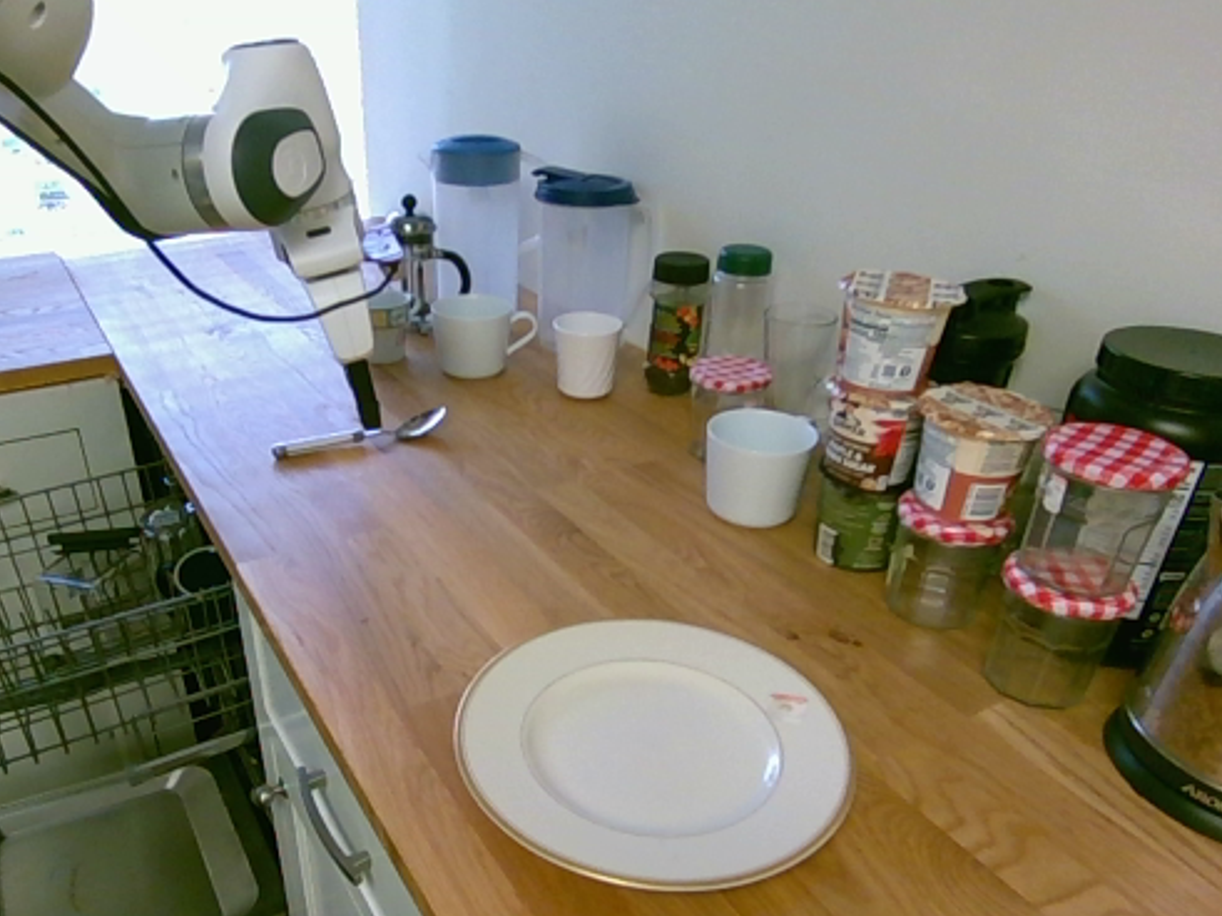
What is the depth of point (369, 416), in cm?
95.7
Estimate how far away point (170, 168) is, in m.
0.749
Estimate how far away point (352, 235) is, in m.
0.835
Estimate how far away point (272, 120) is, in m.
0.742
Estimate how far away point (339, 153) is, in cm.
84.0
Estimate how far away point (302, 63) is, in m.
0.783
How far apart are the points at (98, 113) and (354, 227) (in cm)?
21.7
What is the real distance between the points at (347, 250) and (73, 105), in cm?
22.9
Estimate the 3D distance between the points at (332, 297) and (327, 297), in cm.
0.4
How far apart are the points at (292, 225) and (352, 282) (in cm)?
7.7
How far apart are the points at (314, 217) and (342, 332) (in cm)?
10.2
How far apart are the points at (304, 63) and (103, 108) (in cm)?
16.6
